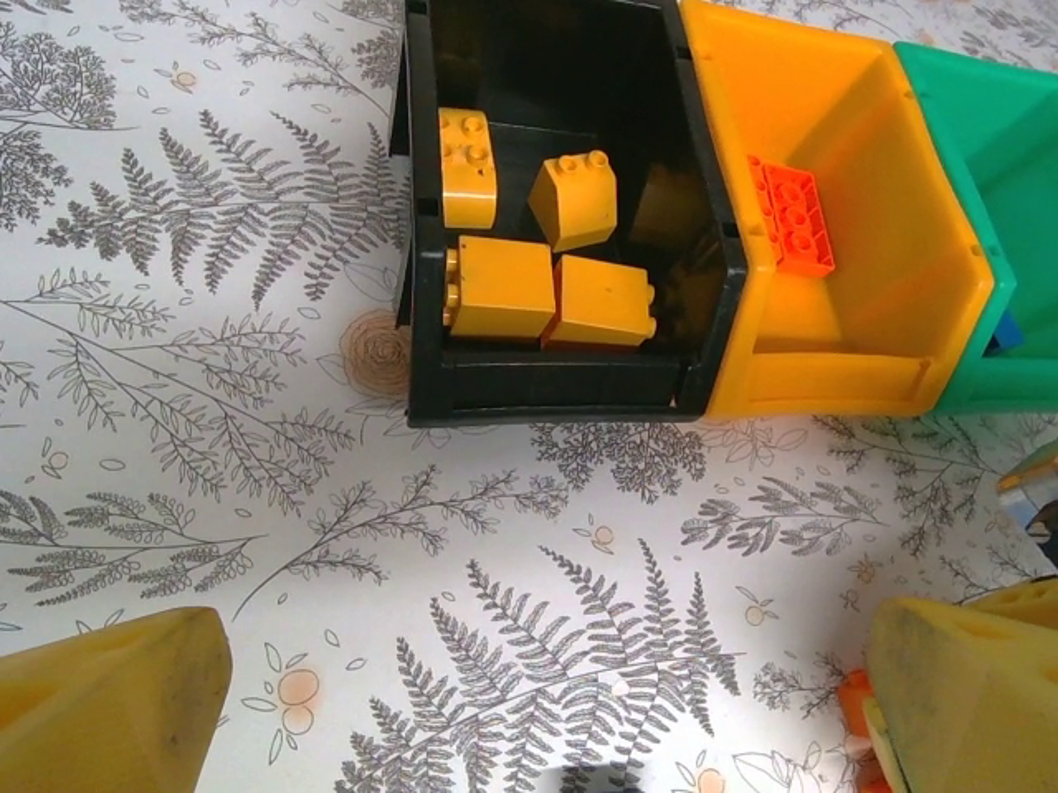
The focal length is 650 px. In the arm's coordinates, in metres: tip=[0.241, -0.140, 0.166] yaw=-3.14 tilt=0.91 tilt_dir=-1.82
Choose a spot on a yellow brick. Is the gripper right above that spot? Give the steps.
Yellow brick: at (501, 288)
Where the gripper would land: (415, 662)
Gap right in the picture ≈ 0.019 m
Gap up in the picture ≈ 0.136 m
Picture right, in the arm's axes = (cos(yaw), sin(yaw)) = (cos(-3.14), sin(-3.14)) = (-1.000, -0.002)
Picture up, in the arm's axes = (-sin(yaw), cos(yaw)) = (0.002, -1.000)
Move = gap right × picture right + gap up × picture up = 0.019 × (-1.000, -0.002) + 0.136 × (0.002, -1.000) = (-0.019, -0.136) m
Goal = tip + move = (0.241, -0.140) + (-0.019, -0.136) = (0.222, -0.276) m
Distance to move = √((-0.019)² + (-0.136)²) = 0.137 m
Lined up (within 0.02 m)? 0.137 ≥ 0.02, so no
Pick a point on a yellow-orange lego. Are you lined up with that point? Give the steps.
Yellow-orange lego: at (574, 190)
Where the gripper would land: (415, 662)
Gap right in the picture ≈ 0.052 m
Gap up in the picture ≈ 0.195 m
Picture right, in the arm's axes = (cos(yaw), sin(yaw)) = (cos(-3.14), sin(-3.14)) = (-1.000, -0.002)
Picture up, in the arm's axes = (-sin(yaw), cos(yaw)) = (0.002, -1.000)
Move = gap right × picture right + gap up × picture up = 0.052 × (-1.000, -0.002) + 0.195 × (0.002, -1.000) = (-0.052, -0.195) m
Goal = tip + move = (0.241, -0.140) + (-0.052, -0.195) = (0.189, -0.335) m
Distance to move = √((-0.052)² + (-0.195)²) = 0.202 m
Lined up (within 0.02 m)? 0.202 ≥ 0.02, so no
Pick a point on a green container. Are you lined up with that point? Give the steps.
Green container: at (989, 114)
Where the gripper would land: (415, 662)
Gap right in the picture ≈ 0.291 m
Gap up in the picture ≈ 0.283 m
Picture right, in the arm's axes = (cos(yaw), sin(yaw)) = (cos(-3.14), sin(-3.14)) = (-1.000, -0.002)
Picture up, in the arm's axes = (-sin(yaw), cos(yaw)) = (0.002, -1.000)
Move = gap right × picture right + gap up × picture up = 0.291 × (-1.000, -0.002) + 0.283 × (0.002, -1.000) = (-0.290, -0.284) m
Goal = tip + move = (0.241, -0.140) + (-0.290, -0.284) = (-0.049, -0.424) m
Distance to move = √((-0.290)² + (-0.284)²) = 0.406 m
Lined up (within 0.02 m)? 0.406 ≥ 0.02, so no
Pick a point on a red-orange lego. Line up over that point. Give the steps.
Red-orange lego: at (787, 194)
Where the gripper would land: (415, 662)
Gap right in the picture ≈ 0.185 m
Gap up in the picture ≈ 0.240 m
Picture right, in the arm's axes = (cos(yaw), sin(yaw)) = (cos(-3.14), sin(-3.14)) = (-1.000, -0.002)
Picture up, in the arm's axes = (-sin(yaw), cos(yaw)) = (0.002, -1.000)
Move = gap right × picture right + gap up × picture up = 0.185 × (-1.000, -0.002) + 0.240 × (0.002, -1.000) = (-0.185, -0.240) m
Goal = tip + move = (0.241, -0.140) + (-0.185, -0.240) = (0.056, -0.380) m
Distance to move = √((-0.185)² + (-0.240)²) = 0.303 m
Lined up before moving (within 0.02 m)? 0.303 ≥ 0.02, so no
